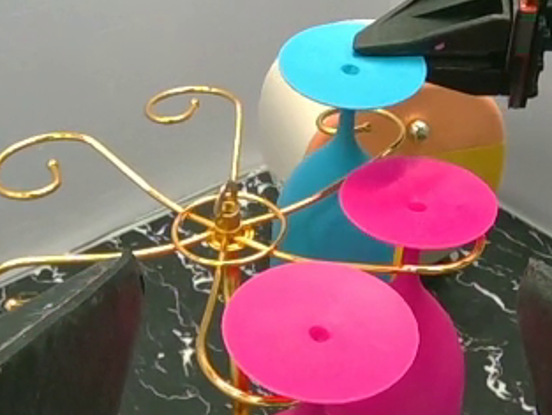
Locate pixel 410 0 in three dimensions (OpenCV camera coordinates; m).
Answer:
(0.072, -0.110, 0.360)

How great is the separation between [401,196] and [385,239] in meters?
0.036

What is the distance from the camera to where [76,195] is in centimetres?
83.1

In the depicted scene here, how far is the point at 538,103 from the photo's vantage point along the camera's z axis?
2.752 feet

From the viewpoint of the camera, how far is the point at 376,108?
0.325m

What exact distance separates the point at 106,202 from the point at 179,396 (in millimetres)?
295

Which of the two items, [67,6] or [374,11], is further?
[374,11]

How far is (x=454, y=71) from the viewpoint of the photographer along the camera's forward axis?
0.355 metres

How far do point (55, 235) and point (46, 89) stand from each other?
0.181 metres

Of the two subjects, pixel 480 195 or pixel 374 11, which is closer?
pixel 480 195

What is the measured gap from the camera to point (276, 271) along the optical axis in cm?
28.9

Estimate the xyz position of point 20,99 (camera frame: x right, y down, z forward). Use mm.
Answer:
(-263, -112, 735)

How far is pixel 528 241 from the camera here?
83.6cm

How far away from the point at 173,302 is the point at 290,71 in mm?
464

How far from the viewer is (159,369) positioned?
683 millimetres

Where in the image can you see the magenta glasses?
[313, 343]

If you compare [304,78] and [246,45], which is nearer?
[304,78]

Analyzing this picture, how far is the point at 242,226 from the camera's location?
35.6 cm
